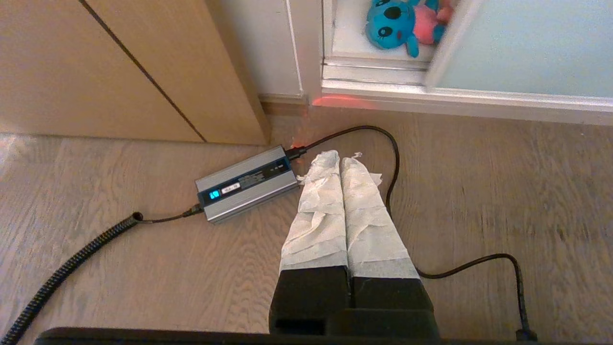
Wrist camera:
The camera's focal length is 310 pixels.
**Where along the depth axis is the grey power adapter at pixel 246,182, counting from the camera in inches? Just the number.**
28.3

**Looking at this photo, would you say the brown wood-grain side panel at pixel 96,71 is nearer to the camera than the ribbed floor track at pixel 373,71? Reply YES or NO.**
YES

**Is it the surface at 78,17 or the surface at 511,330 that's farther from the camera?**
surface at 511,330

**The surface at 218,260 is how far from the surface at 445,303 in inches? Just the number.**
20.0

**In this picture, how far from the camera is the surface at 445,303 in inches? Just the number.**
26.1

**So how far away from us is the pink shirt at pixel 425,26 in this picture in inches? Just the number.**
28.6

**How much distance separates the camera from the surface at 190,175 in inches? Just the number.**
31.1

